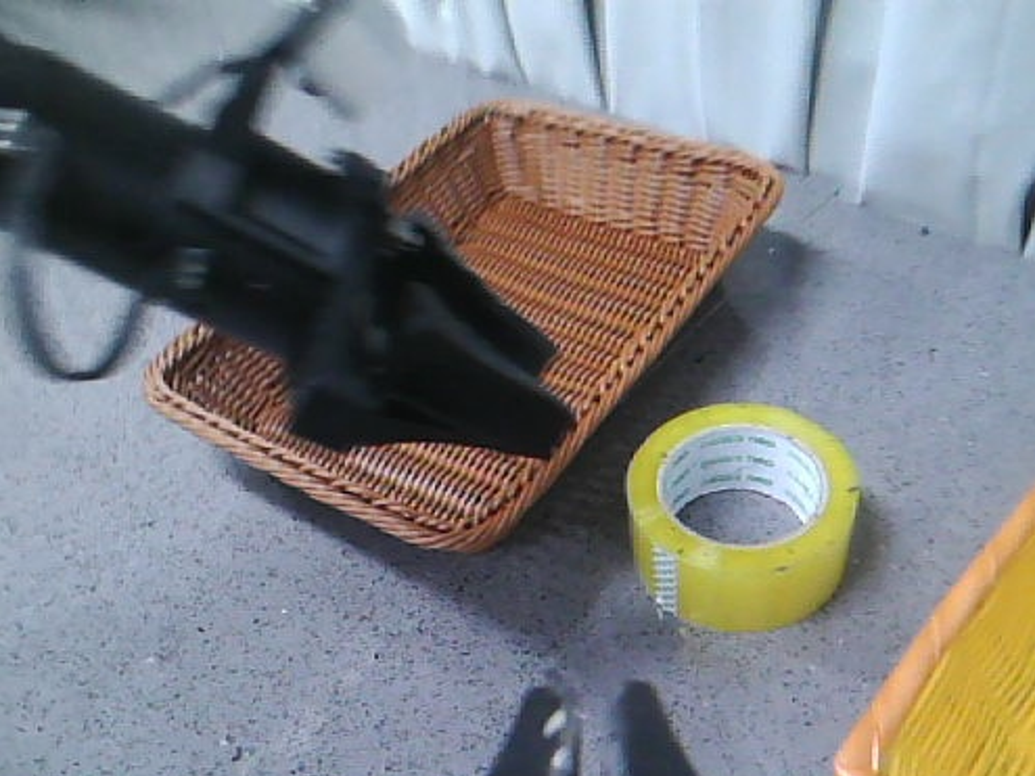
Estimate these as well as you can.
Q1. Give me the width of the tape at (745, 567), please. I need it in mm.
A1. 107 mm

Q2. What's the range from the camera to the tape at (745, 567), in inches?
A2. 18.4 in

